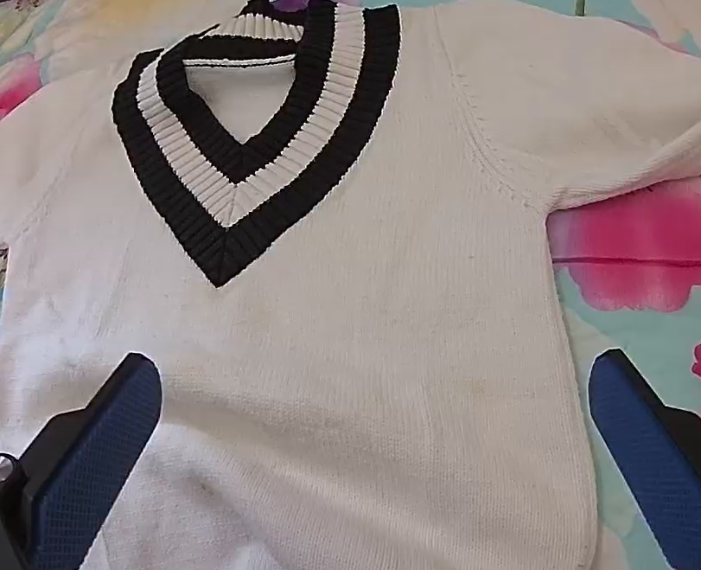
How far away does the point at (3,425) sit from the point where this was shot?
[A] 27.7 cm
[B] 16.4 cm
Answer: [A]
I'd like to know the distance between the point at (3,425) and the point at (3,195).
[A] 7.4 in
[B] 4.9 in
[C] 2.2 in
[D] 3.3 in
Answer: [A]
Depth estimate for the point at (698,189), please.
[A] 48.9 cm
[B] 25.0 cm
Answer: [B]
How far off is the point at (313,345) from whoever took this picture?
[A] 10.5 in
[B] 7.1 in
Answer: [A]
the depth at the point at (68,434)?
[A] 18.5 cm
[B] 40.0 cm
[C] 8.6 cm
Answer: [C]
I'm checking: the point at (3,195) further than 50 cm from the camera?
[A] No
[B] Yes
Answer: [A]
